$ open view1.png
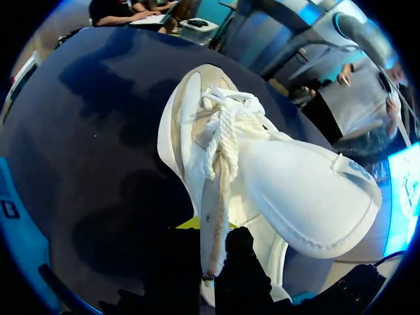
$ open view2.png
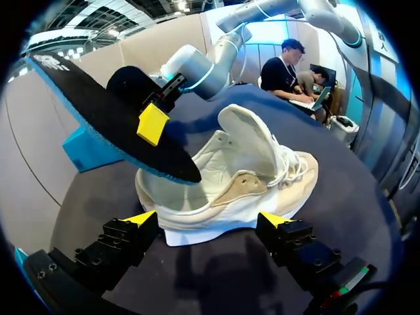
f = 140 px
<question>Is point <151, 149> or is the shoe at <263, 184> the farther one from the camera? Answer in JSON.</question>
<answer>{"answer": "shoe at <263, 184>"}</answer>
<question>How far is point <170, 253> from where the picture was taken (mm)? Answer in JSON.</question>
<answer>{"answer_mm": 169}</answer>
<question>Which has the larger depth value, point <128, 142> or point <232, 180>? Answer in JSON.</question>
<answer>{"answer": "point <232, 180>"}</answer>
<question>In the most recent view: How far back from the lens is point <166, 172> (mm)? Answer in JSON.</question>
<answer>{"answer_mm": 96}</answer>
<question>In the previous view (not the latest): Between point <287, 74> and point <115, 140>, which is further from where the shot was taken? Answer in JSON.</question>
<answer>{"answer": "point <287, 74>"}</answer>
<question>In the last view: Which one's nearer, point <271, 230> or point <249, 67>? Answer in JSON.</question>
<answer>{"answer": "point <271, 230>"}</answer>
